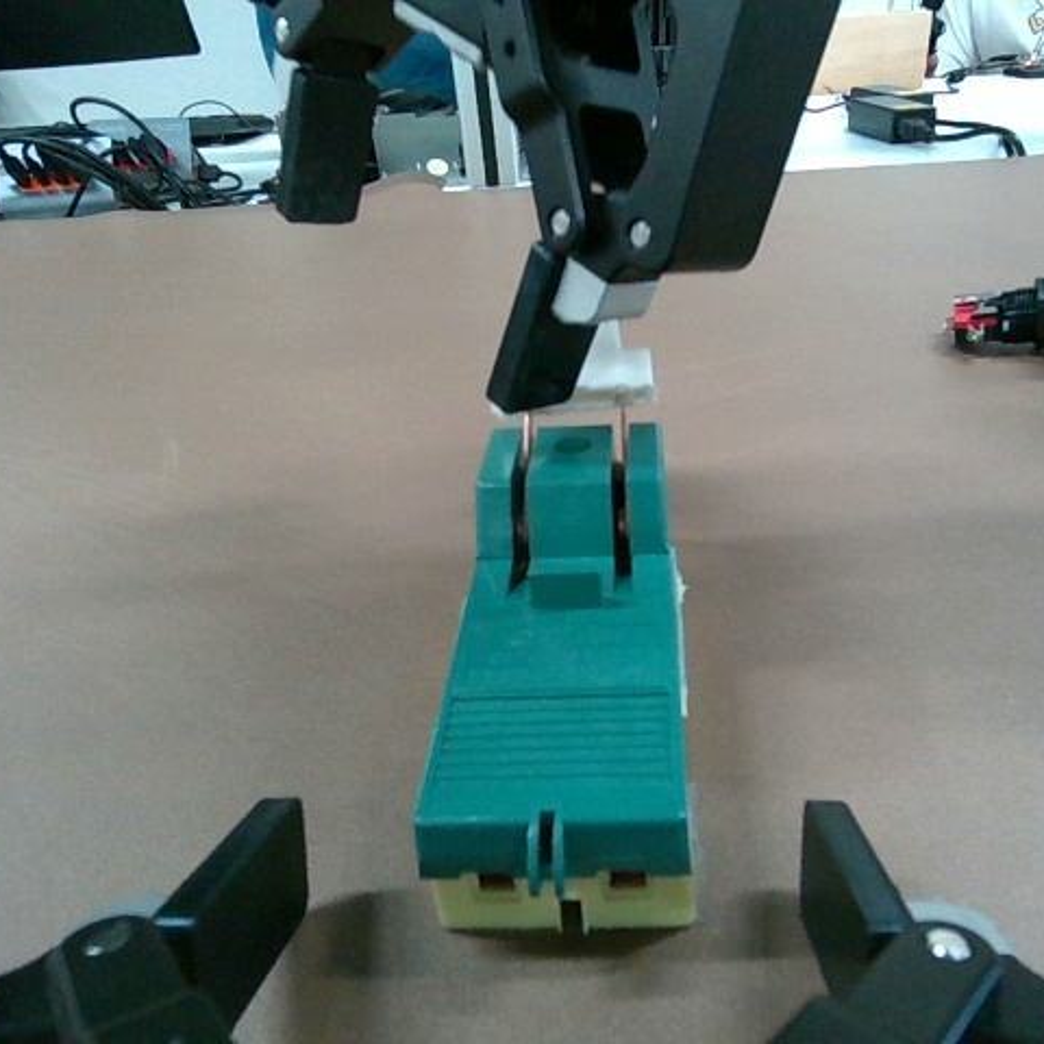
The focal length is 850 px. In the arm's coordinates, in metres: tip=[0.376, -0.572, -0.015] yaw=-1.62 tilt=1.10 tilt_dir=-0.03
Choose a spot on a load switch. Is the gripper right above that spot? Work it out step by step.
Load switch: at (555, 686)
Where the gripper would land: (552, 850)
Offset right in the image ≈ 0.004 m
Offset up in the image ≈ 0.005 m
Image right, in the arm's axes = (cos(yaw), sin(yaw)) = (cos(-1.62), sin(-1.62)) = (-0.049, -0.999)
Image up, in the arm's axes = (-sin(yaw), cos(yaw)) = (0.999, -0.049)
Move = offset right × image right + offset up × image up = 0.004 × (-0.049, -0.999) + 0.005 × (0.999, -0.049) = (0.005, -0.004) m
New position = tip + move = (0.376, -0.572) + (0.005, -0.004) = (0.381, -0.576) m
Length of the move = √(0.005² + (-0.004)²) = 0.006 m
Lined up (within 0.02 m)? 0.006 < 0.02, so yes
